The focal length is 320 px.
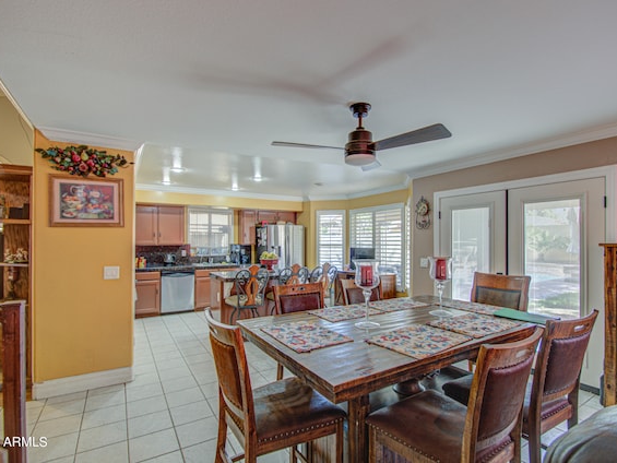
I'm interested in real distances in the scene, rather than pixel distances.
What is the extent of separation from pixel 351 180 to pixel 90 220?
153 inches

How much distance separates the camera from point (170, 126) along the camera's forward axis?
112 inches

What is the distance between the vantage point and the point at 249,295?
425 cm

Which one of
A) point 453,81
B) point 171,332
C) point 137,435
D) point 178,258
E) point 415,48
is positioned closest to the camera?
point 415,48

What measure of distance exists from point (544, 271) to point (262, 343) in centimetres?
301

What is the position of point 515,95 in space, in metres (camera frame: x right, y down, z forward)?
(1.43, -0.93, 2.18)

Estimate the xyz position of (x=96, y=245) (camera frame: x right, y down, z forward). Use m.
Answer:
(-2.06, 0.13, 3.22)

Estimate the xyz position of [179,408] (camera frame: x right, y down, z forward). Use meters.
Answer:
(-1.07, 1.48, 2.74)

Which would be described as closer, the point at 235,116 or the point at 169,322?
the point at 235,116

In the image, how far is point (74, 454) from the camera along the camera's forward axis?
2.17m

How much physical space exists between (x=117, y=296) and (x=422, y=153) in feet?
11.7

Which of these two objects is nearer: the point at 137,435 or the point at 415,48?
the point at 415,48

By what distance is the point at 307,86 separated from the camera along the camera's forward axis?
2101 mm

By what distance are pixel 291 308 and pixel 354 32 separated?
190 cm

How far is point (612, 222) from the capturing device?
2.73 meters

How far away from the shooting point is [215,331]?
4.97 feet

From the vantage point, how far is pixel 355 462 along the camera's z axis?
4.88 ft

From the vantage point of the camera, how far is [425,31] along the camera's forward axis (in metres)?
1.51

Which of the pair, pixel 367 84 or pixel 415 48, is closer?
pixel 415 48

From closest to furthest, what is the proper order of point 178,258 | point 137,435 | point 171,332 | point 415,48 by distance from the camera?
point 415,48 < point 137,435 < point 171,332 < point 178,258

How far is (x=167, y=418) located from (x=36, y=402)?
1.29 meters

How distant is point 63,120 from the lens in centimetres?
274

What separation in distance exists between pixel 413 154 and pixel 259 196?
4.44m
